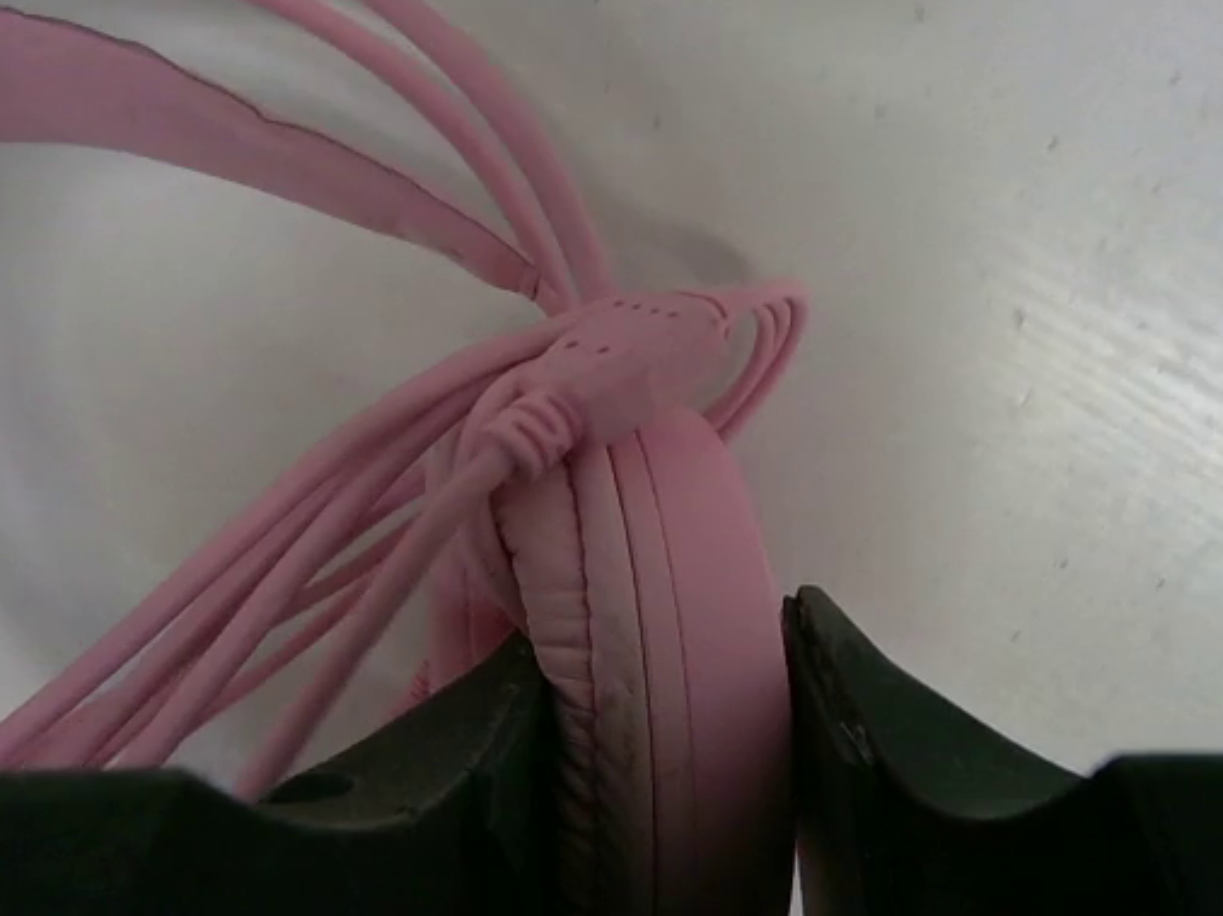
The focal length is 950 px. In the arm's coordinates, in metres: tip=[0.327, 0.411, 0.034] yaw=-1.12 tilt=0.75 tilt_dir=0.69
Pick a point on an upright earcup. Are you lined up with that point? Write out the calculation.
Upright earcup: at (661, 719)
Where the gripper would land, going straight down: (680, 607)
Gap right in the picture ≈ 0.009 m
Gap up in the picture ≈ -0.001 m
Picture right, in the arm's axes = (cos(yaw), sin(yaw)) = (cos(-1.12), sin(-1.12)) = (0.436, -0.900)
Picture up, in the arm's axes = (-sin(yaw), cos(yaw)) = (0.900, 0.436)
Move = gap right × picture right + gap up × picture up = 0.009 × (0.436, -0.900) + (-0.001) × (0.900, 0.436) = (0.003, -0.009) m
New position = tip + move = (0.327, 0.411) + (0.003, -0.009) = (0.330, 0.402) m
Length of the move = √(0.003² + (-0.009)²) = 0.009 m
Lined up (within 0.02 m)? 0.009 < 0.02, so yes
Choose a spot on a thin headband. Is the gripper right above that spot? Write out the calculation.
Thin headband: at (201, 76)
Where the gripper would land, going straight down: (680, 607)
Gap right in the picture ≈ -0.109 m
Gap up in the picture ≈ 0.097 m
Picture right, in the arm's axes = (cos(yaw), sin(yaw)) = (cos(-1.12), sin(-1.12)) = (0.436, -0.900)
Picture up, in the arm's axes = (-sin(yaw), cos(yaw)) = (0.900, 0.436)
Move = gap right × picture right + gap up × picture up = -0.109 × (0.436, -0.900) + 0.097 × (0.900, 0.436) = (0.040, 0.140) m
New position = tip + move = (0.327, 0.411) + (0.040, 0.140) = (0.367, 0.551) m
Length of the move = √(0.040² + 0.140²) = 0.146 m
Lined up (within 0.02 m)? 0.146 ≥ 0.02, so no
